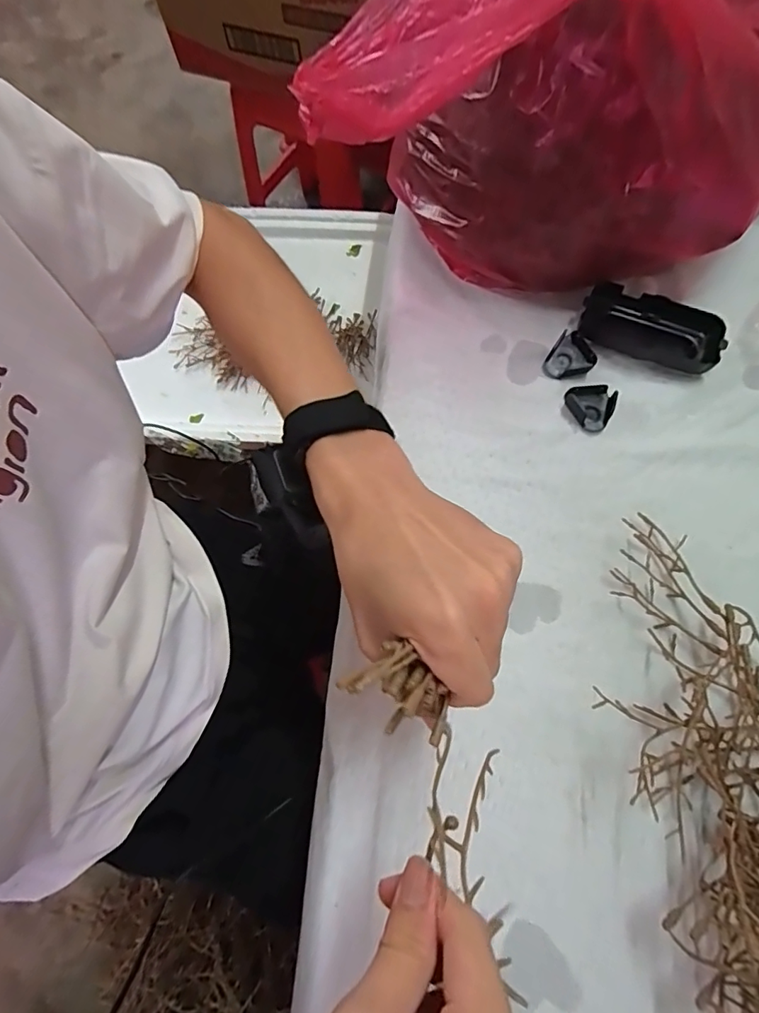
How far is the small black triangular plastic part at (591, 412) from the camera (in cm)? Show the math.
Edges: (563, 402), (616, 402)
Actual size ≈ 4.2 cm
Size in the image = 616 − 563 = 53 px
Focal length ≈ 510 px
Distance from the camera = focal length × actual size / size in the image = 510 × 4.2 / 53 = 40.4 cm
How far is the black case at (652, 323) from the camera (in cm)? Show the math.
Edges: (583, 305), (725, 348)
Actual size ≈ 12.3 cm
Size in the image = √((725 − 583)² + (348 − 305)²) = 148 px
Distance from the camera = focal length × actual size / size in the image = 510 × 12.3 / 148 = 42.4 cm
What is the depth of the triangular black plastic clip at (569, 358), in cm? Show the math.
Edges: (577, 332), (546, 376)
Actual size ≈ 4.5 cm
Size in the image = √((577 − 546)² + (376 − 332)²) = 54 px
Distance from the camera = focal length × actual size / size in the image = 510 × 4.5 / 54 = 42.5 cm
